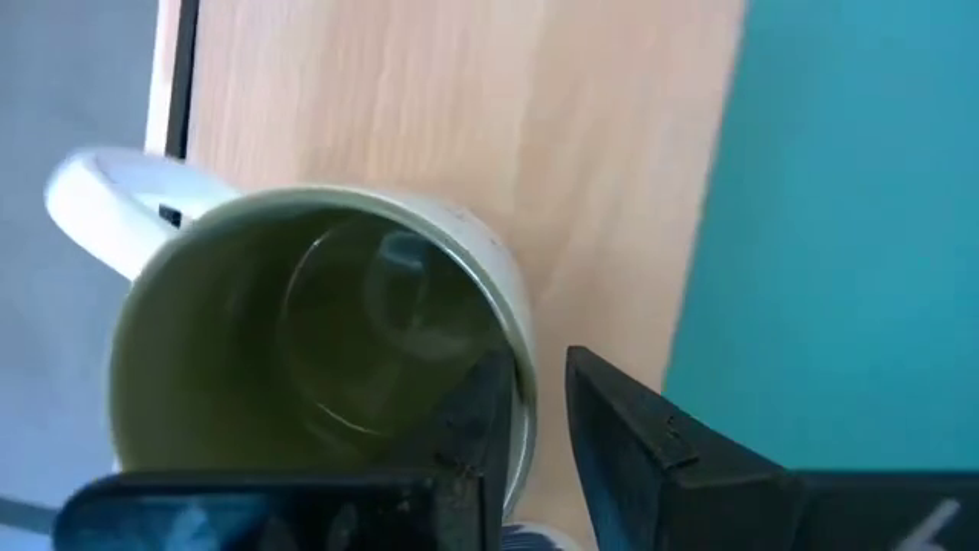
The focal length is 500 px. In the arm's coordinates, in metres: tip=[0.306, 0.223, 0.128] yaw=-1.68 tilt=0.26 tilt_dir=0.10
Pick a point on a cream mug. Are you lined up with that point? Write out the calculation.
Cream mug: pixel (320, 337)
Where the gripper would land: (532, 310)
Gap right in the picture ≈ -0.074 m
Gap up in the picture ≈ -0.007 m
Picture right, in the arm's axes = (cos(yaw), sin(yaw)) = (cos(-1.68), sin(-1.68)) = (-0.109, -0.994)
Picture up, in the arm's axes = (-sin(yaw), cos(yaw)) = (0.994, -0.109)
Move = gap right × picture right + gap up × picture up = -0.074 × (-0.109, -0.994) + (-0.007) × (0.994, -0.109) = (0.001, 0.074) m
New position = tip + move = (0.306, 0.223) + (0.001, 0.074) = (0.307, 0.297) m
Distance to move = √(0.001² + 0.074²) = 0.074 m
Lined up (within 0.02 m)? 0.074 ≥ 0.02, so no
